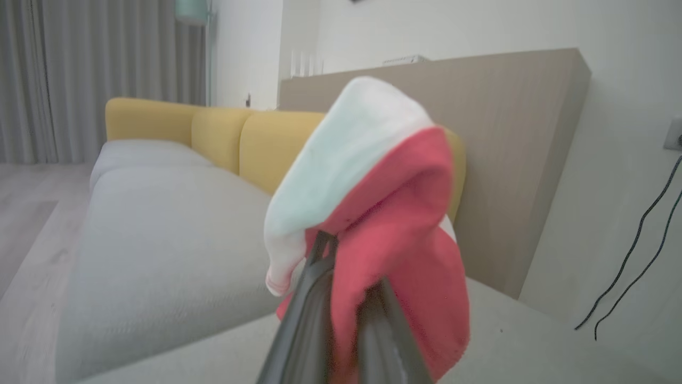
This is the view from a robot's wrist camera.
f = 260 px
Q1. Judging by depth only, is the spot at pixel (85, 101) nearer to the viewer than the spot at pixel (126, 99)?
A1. nope

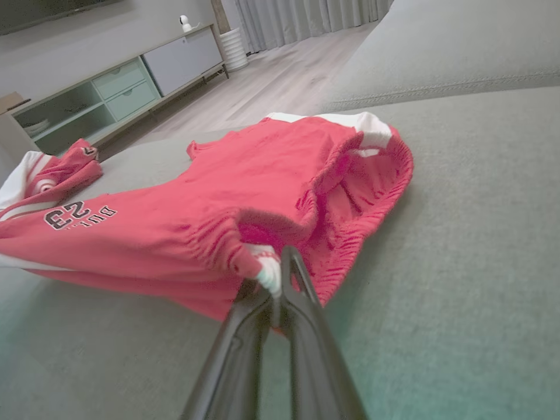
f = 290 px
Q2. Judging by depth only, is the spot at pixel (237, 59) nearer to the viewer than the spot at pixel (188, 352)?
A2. nope

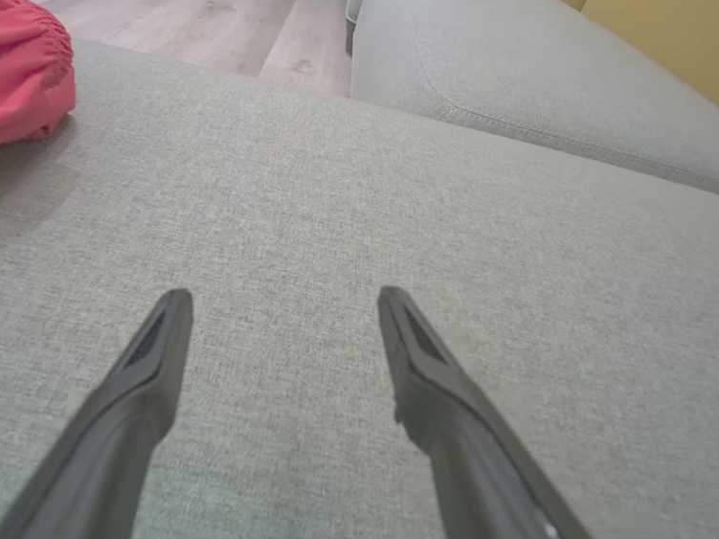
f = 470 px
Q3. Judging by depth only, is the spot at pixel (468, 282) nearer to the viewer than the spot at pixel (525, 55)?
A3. yep

